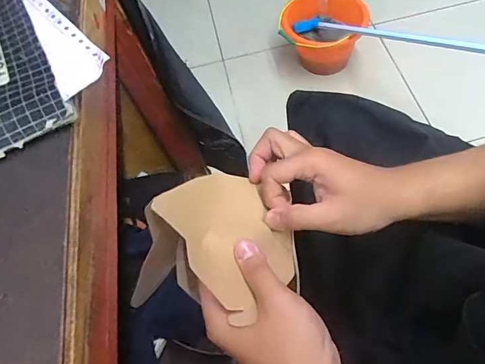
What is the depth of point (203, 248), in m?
0.311
